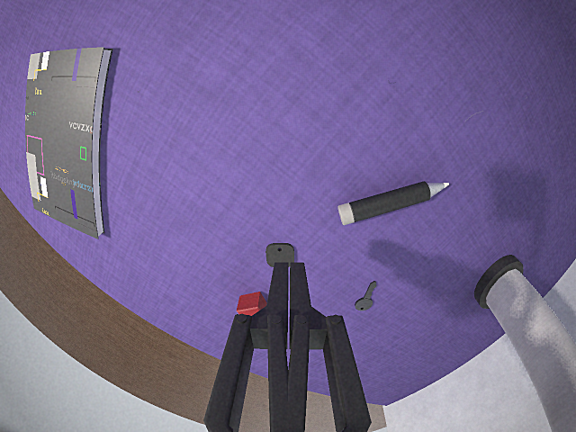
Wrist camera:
* **camera depth of the cube at 250,303:** 244 millimetres
* **closer one (the key at 279,254, the marker at 388,202):** the marker
* **closer to viewer pixel 257,392 vs the book at 67,134:** the book at 67,134
